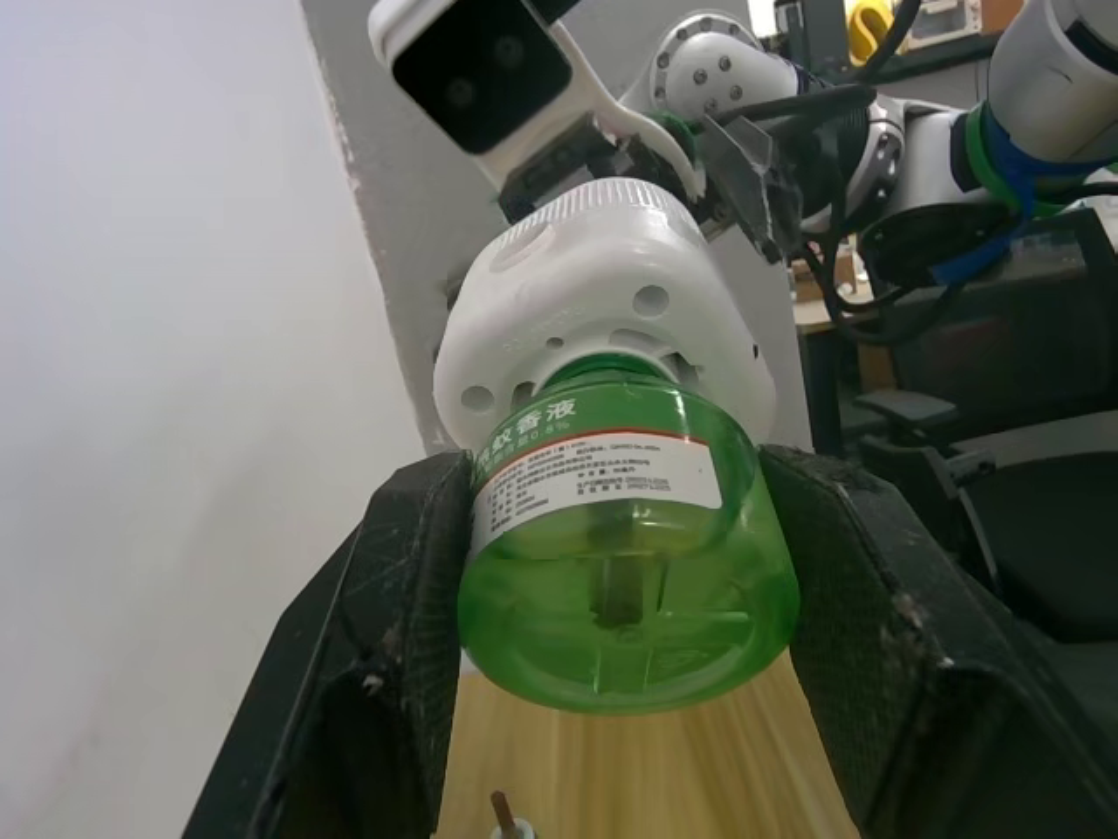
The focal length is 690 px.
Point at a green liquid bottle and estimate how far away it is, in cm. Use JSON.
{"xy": [580, 577], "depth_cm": 7.8}
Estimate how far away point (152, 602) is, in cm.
25.9
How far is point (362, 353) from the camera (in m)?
0.557
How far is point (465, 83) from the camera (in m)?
0.186
